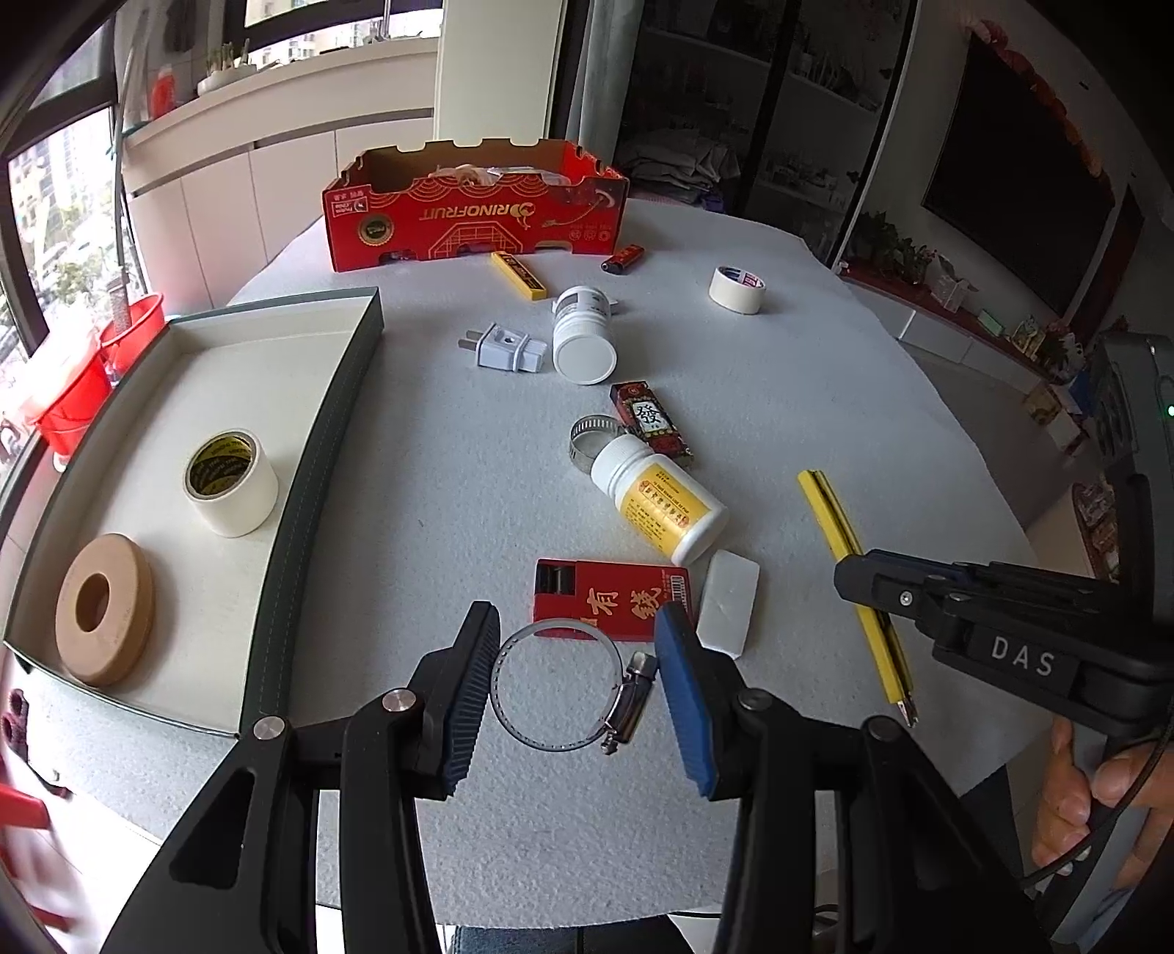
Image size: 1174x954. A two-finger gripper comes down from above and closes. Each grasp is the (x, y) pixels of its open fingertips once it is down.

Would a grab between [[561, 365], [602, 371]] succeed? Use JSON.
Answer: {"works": false, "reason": "too_narrow"}

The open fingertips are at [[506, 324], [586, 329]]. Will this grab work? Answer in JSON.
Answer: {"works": false, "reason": "finger_hits_object"}

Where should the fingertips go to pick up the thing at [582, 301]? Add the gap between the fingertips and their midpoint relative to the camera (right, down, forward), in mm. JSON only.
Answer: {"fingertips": [[538, 341], [620, 349]], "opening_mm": 57, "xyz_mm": [2, -106, 293]}

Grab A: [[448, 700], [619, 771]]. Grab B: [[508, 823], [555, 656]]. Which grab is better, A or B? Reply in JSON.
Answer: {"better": "A", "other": "slips"}

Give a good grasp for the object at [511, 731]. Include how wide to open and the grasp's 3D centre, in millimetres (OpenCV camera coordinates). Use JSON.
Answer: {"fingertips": [[473, 702], [594, 770]], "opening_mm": 53, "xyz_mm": [-16, 89, 152]}

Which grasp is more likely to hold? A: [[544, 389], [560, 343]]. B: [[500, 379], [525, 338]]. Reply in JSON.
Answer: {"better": "B", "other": "slips"}

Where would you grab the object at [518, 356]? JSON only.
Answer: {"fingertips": [[500, 392], [534, 330]]}

